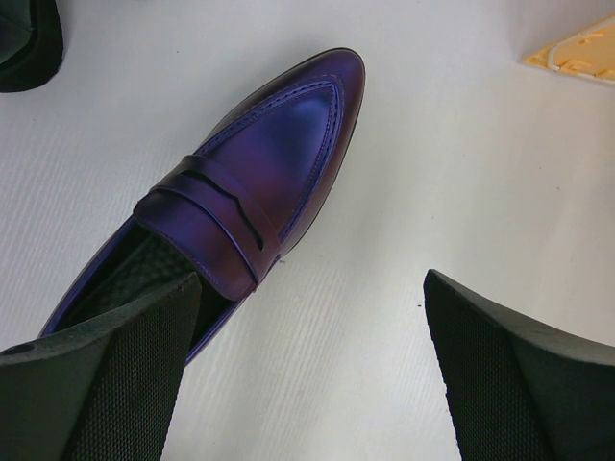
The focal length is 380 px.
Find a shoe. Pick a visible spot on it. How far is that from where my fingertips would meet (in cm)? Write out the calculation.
Where the fingertips would meet: at (308, 279), depth ≈ 14.9 cm
Shoe: at (242, 199), depth ≈ 22.0 cm
Forward = object depth − fingertip depth = 22.0 − 14.9 = 7.1 cm
Right of the fingertips ≈ -3.9 cm
Down from the fingertips ≈ -3.8 cm
Straight-line distance = √(forward² + right² + down²) = √(7.1² + (-3.9)² + (-3.8)²) = 8.9 cm
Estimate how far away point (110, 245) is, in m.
0.201
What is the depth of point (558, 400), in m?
0.066
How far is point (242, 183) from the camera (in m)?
0.225
